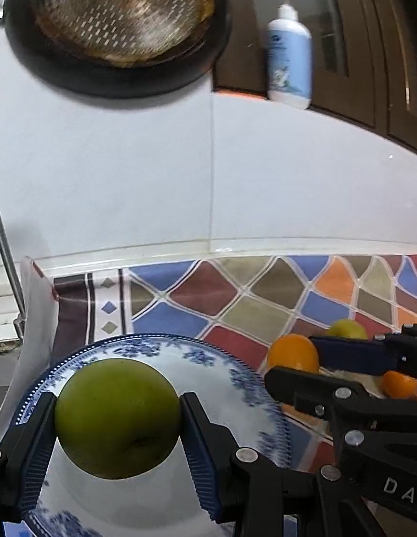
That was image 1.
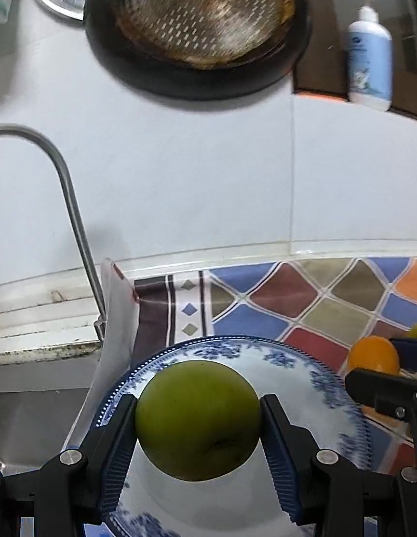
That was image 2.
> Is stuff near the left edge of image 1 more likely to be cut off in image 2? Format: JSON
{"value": "no"}
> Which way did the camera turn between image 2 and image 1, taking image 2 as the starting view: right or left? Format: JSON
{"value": "right"}
